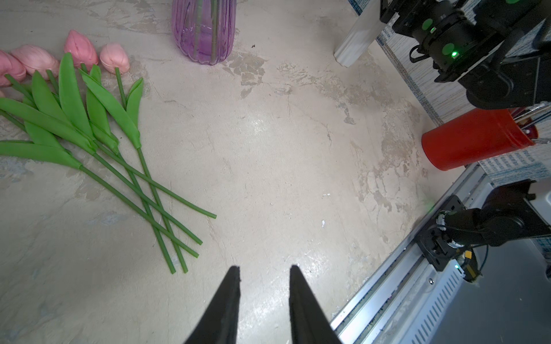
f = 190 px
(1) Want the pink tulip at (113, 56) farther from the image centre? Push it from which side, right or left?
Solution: right
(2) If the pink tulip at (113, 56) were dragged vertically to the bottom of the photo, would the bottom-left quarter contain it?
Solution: yes
